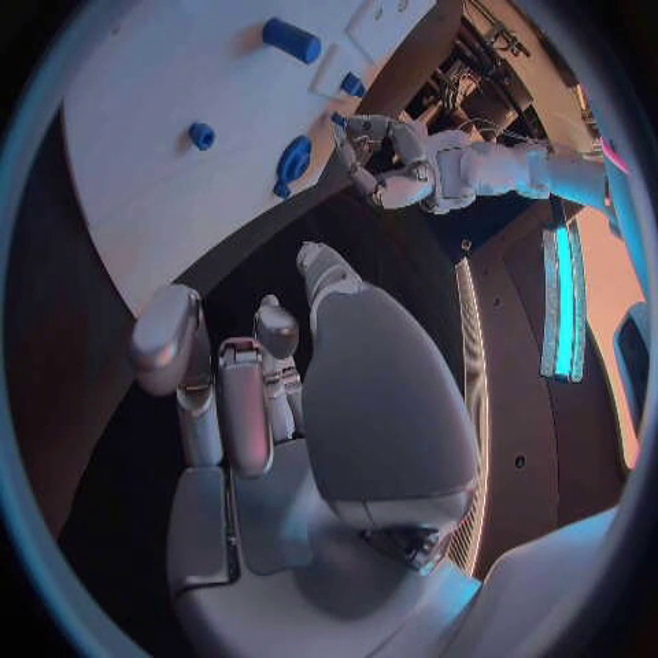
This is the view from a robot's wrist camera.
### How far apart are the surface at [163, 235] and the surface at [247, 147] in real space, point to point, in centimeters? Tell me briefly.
Going straight from the surface at [163, 235] to the surface at [247, 147] covers 10.0cm.

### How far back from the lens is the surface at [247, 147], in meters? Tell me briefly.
The distance from the camera to the surface at [247, 147] is 0.135m.

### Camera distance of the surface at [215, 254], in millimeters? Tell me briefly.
The distance from the camera to the surface at [215, 254] is 227mm.

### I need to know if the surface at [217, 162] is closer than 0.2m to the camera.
yep

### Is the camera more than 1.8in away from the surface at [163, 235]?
yep

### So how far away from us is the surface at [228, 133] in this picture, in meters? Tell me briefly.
The range from the camera to the surface at [228, 133] is 0.105m.

